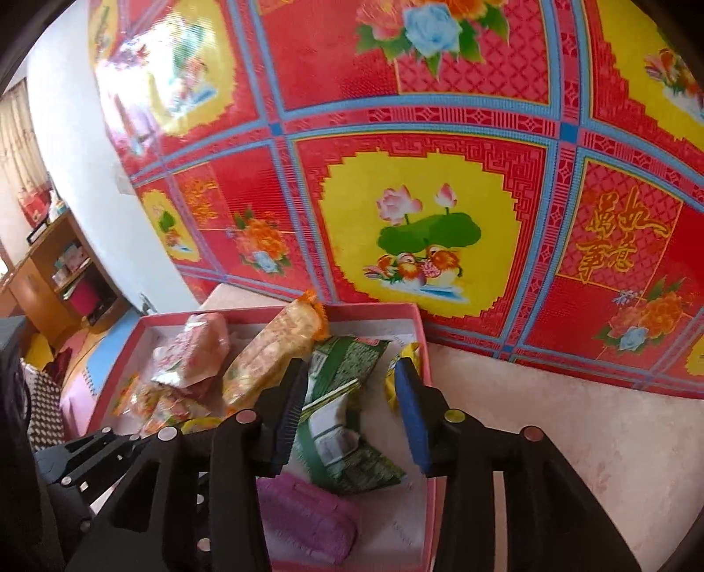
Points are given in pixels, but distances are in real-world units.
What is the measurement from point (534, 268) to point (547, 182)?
4.9 cm

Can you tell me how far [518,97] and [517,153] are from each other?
0.083 feet

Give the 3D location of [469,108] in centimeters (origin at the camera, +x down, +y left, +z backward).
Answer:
(-7.6, -4.7, -8.4)

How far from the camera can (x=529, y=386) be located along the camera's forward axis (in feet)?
0.497

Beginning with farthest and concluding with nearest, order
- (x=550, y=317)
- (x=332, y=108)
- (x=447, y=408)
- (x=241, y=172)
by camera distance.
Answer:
(x=241, y=172), (x=550, y=317), (x=332, y=108), (x=447, y=408)

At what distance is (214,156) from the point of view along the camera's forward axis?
0.524ft

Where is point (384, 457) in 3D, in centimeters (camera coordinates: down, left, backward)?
(8.1, -1.6, -11.8)

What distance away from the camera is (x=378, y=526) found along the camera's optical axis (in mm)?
108

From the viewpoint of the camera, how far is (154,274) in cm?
48.1

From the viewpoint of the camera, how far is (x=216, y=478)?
0.048 m

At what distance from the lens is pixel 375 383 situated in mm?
175

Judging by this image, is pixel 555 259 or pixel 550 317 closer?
pixel 555 259

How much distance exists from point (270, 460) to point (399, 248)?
0.129 metres

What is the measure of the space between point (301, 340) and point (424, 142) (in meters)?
0.133

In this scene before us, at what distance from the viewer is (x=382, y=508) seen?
0.379 feet

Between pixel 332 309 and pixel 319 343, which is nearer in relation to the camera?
pixel 319 343

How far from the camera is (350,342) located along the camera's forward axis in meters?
0.170

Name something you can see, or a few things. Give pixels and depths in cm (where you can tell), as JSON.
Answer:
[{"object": "pale pink tabletop", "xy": [572, 396], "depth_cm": 13.4}, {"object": "green packets", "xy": [348, 423], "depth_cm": 12.7}, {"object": "wooden shelf", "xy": [57, 273]}]
